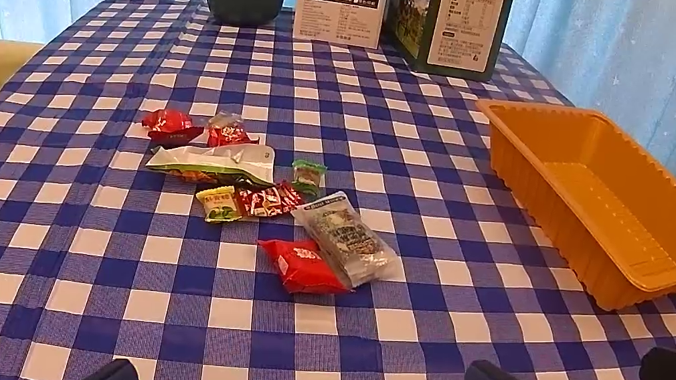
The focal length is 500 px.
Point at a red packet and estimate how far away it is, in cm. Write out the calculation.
Location: (302, 267)
Endpoints: (282, 281), (319, 254)
Apparent size = sqrt((319 - 282)^2 + (281 - 254)^2) = 46 px
Physical size: about 3.2 cm
Depth = focal length * physical size / apparent size = 500 * 3.2 / 46 = 34.8 cm
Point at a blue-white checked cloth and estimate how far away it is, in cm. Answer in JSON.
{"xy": [53, 258], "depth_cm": 33.7}
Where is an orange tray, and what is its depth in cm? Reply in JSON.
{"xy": [625, 225], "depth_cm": 47.0}
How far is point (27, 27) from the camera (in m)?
1.156
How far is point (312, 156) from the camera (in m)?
0.477
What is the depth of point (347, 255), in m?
0.354
